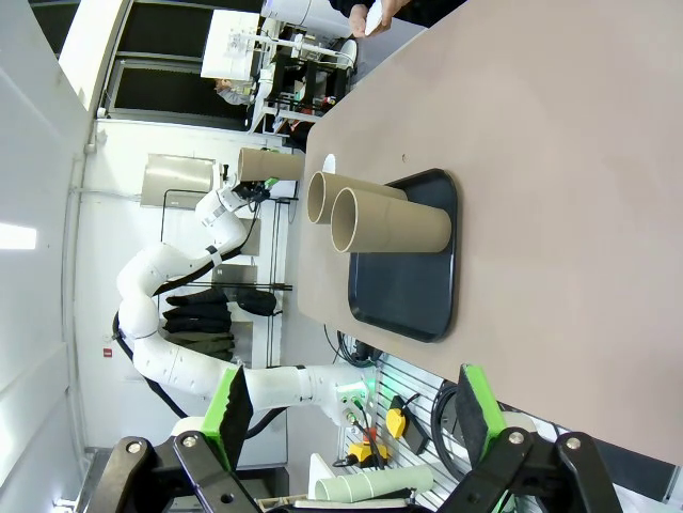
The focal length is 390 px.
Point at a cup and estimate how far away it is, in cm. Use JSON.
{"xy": [370, 223], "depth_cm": 47.9}
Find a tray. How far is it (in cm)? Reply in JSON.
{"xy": [401, 293], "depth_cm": 65.8}
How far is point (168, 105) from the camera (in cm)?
393.3
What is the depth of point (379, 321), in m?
0.716
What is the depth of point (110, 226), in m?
3.664
